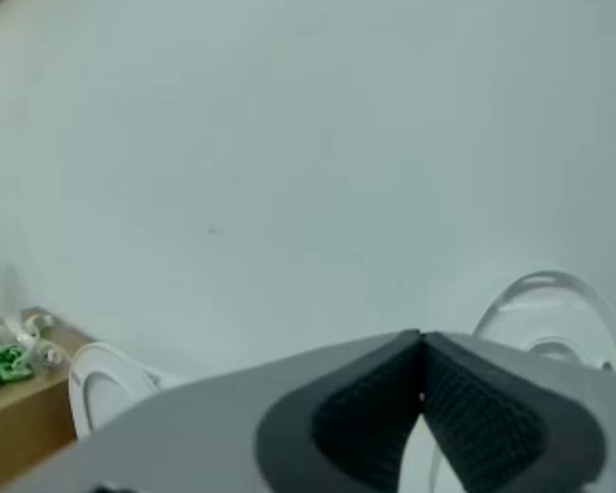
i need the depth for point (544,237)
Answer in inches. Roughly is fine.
Looks like 17 inches.
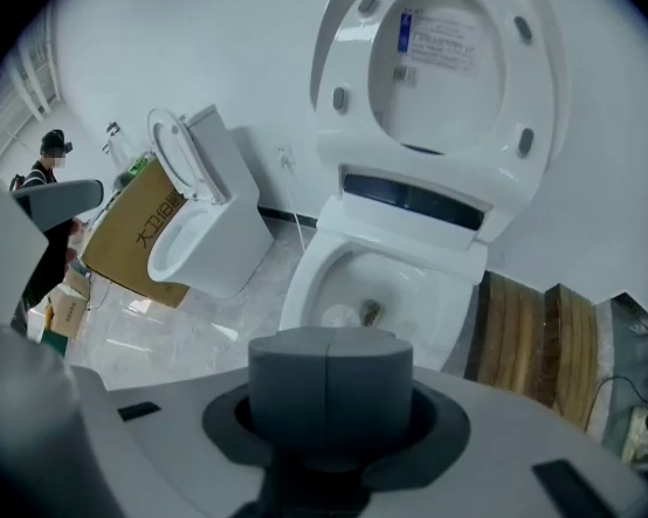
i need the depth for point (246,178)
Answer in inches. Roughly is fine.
Looks like 27 inches.
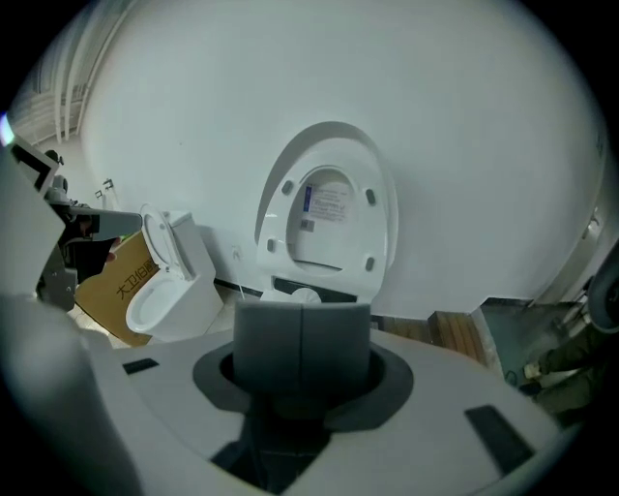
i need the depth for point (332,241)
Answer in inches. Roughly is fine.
Looks like 19 inches.
